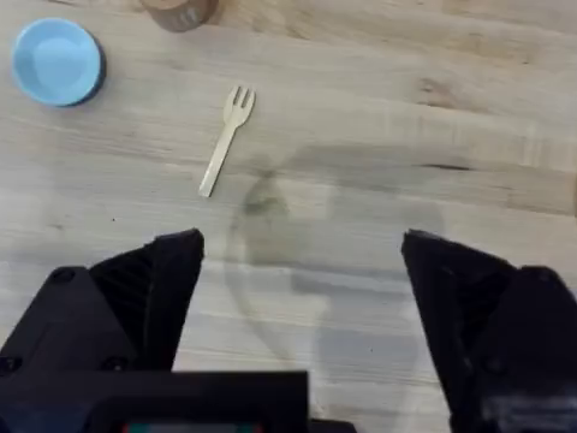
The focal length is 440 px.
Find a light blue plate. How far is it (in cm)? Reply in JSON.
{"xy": [57, 53], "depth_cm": 41.1}
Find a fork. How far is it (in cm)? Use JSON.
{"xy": [241, 100], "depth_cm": 42.6}
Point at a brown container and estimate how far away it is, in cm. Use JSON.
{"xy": [179, 18], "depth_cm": 39.0}
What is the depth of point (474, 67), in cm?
43.9
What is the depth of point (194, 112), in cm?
42.6
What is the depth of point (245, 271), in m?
0.442
